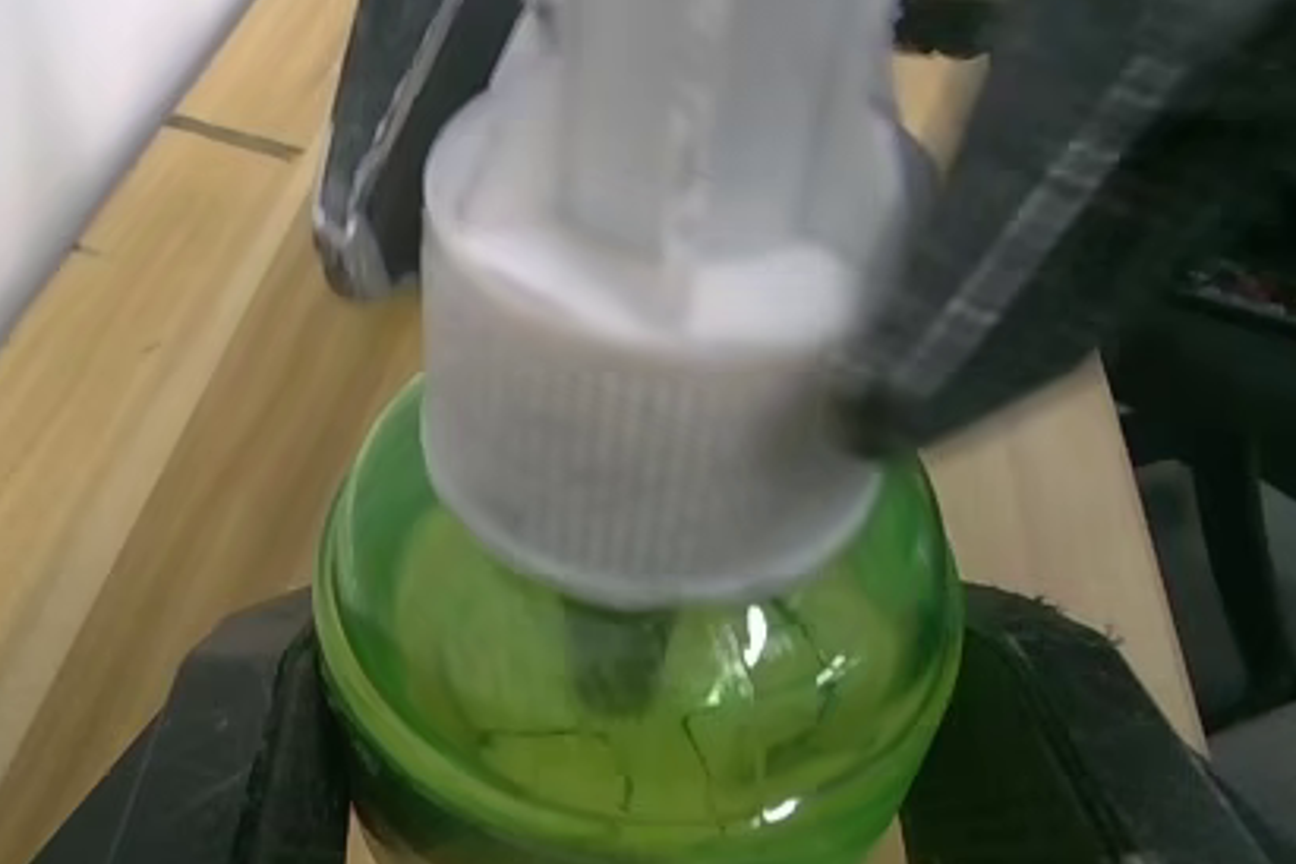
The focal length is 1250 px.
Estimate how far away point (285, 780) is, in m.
0.07
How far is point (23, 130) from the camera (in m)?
0.36
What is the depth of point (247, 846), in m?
0.06
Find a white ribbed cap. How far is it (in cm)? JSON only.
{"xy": [663, 209], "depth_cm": 5.3}
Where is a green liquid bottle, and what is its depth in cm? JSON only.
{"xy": [622, 805], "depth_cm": 6.6}
